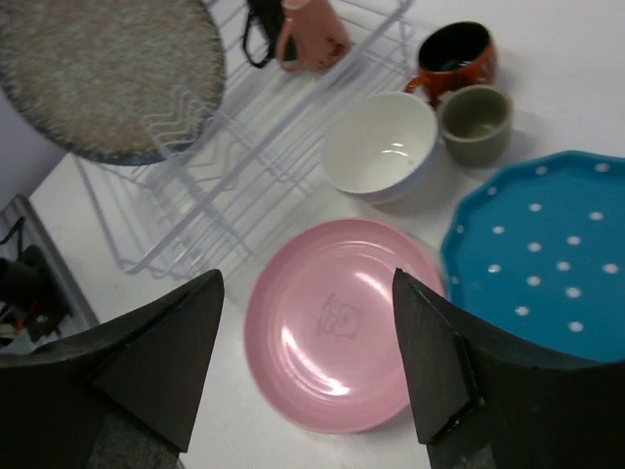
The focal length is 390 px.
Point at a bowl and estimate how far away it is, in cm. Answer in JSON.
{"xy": [381, 147], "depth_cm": 41.0}
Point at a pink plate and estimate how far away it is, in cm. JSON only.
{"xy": [338, 322], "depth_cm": 37.2}
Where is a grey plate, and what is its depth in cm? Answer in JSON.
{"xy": [107, 73], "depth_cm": 50.3}
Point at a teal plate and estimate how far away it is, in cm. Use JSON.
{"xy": [537, 255], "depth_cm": 31.8}
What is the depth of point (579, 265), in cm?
30.1
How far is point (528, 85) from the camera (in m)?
0.398
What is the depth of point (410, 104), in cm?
37.8
